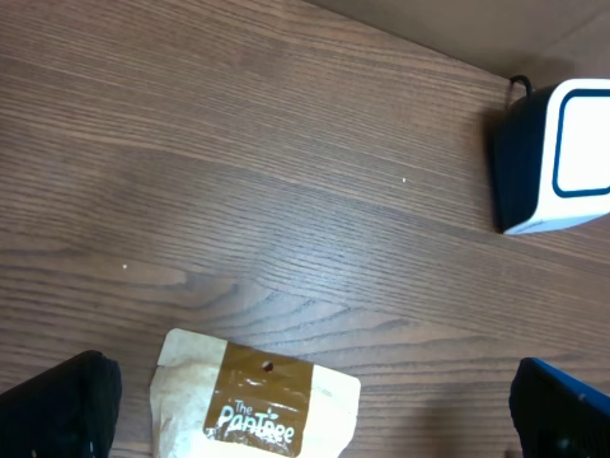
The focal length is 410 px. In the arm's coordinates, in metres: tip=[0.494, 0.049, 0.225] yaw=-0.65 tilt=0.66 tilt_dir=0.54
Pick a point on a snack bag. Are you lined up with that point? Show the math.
Snack bag: at (249, 402)
Going straight down, the gripper lands at: (226, 317)
Gap right in the picture: about 0.016 m
Gap up in the picture: about -0.057 m
Picture right, in the arm's axes = (cos(yaw), sin(yaw)) = (cos(-0.65), sin(-0.65)) = (0.796, -0.605)
Picture up, in the arm's axes = (-sin(yaw), cos(yaw)) = (0.605, 0.796)
Move = gap right * picture right + gap up * picture up = 0.016 * (0.796, -0.605) + (-0.057) * (0.605, 0.796) = (-0.022, -0.055) m
Target = tip + move = (0.494, 0.049) + (-0.022, -0.055) = (0.472, -0.006) m
Length of the move = sqrt((-0.022)^2 + (-0.055)^2) = 0.059 m
Lined up (within 0.02 m)? 0.059 >= 0.02, so no
